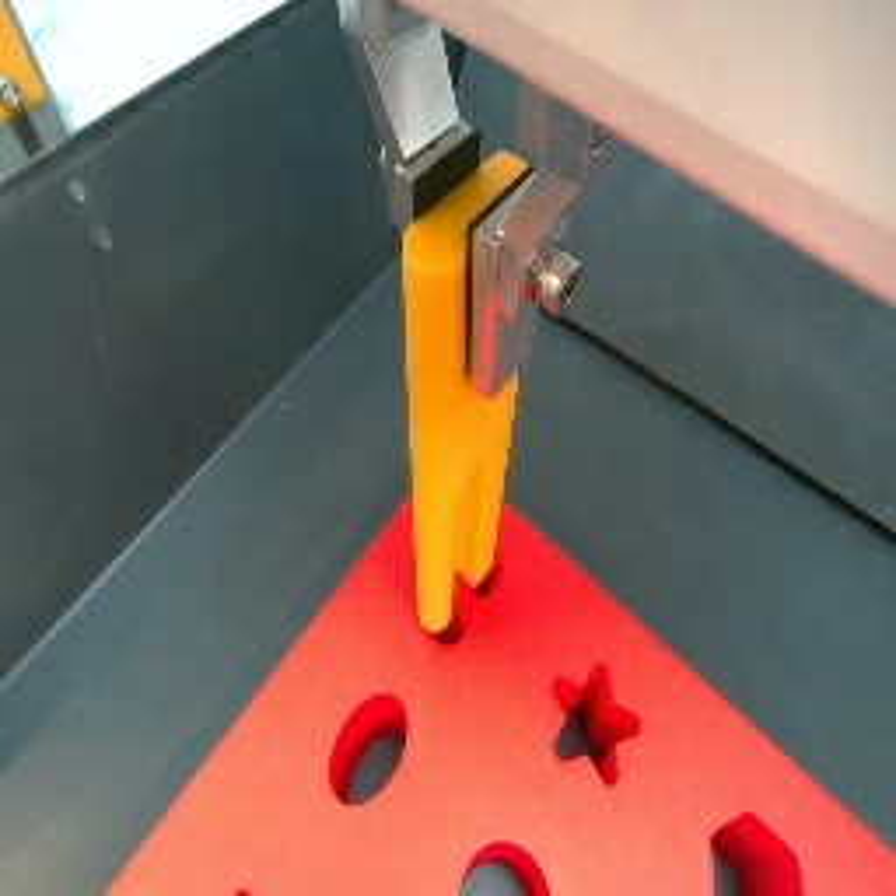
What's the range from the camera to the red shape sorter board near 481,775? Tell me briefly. Looks like 219 mm.
